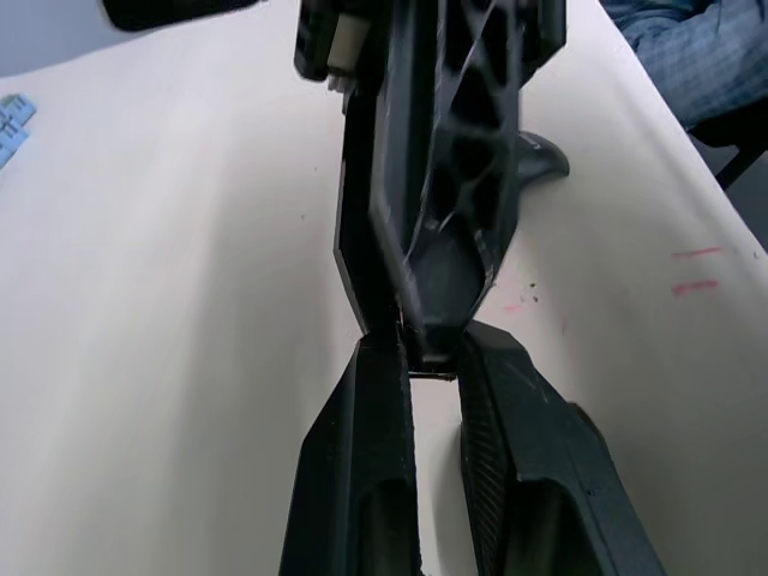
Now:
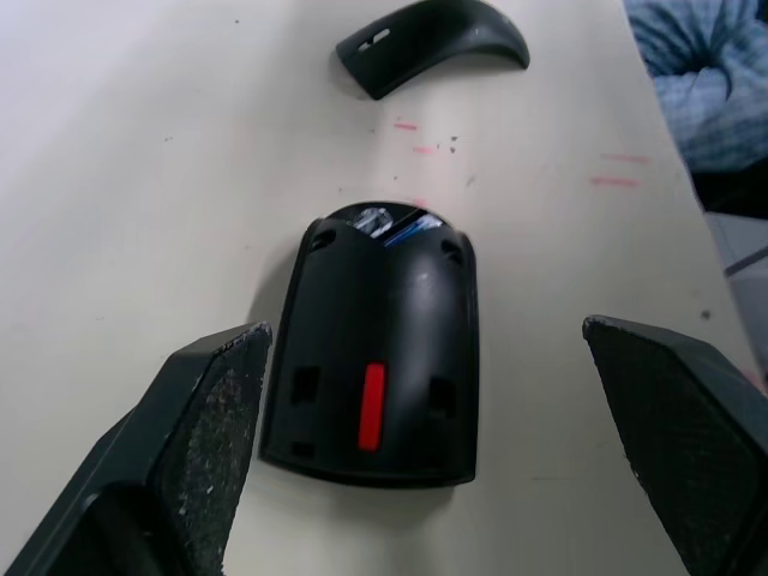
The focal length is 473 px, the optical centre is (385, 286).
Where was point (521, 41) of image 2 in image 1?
[557, 153]
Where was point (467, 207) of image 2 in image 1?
[570, 362]
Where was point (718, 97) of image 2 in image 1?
[751, 22]
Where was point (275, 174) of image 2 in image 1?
hidden
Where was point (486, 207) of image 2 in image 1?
[587, 356]
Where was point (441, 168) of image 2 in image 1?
[533, 324]
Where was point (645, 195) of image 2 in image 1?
[729, 291]
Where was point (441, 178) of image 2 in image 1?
[536, 336]
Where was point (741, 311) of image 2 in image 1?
out of view
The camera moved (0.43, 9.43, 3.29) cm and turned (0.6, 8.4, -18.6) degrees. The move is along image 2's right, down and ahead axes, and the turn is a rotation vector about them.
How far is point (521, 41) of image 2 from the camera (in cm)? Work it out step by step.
In image 1: (557, 153)
Lens distortion: small
Corrected for the turn = (557, 153) rotated by (-0.6, -8.4, 18.6) degrees = (513, 212)
Parallax in y = 212 - 41 = 171 px
Pixels from centre = 212 - 286 = -74 px
Depth = (focal length * move down - pixels from centre * move ahead) / parallax = (473 * 9.43 - (-74) * 3.29) / 171 = (4460.39 - (-243.46)) / 171 = 4703.85 / 171 = 27.5 cm
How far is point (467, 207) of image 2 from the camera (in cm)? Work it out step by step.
In image 1: (570, 362)
Lens distortion: small
Corrected for the turn = (570, 362) rotated by (-0.6, -8.4, 18.6) degrees = (463, 406)
Parallax in y = 406 - 207 = 199 px
Pixels from centre = 406 - 286 = 120 px
Depth = (focal length * move down - pixels from centre * move ahead) / parallax = (473 * 9.43 - 120 * 3.29) / 199 = (4460.39 - 394.8) / 199 = 4065.59 / 199 = 20.4 cm
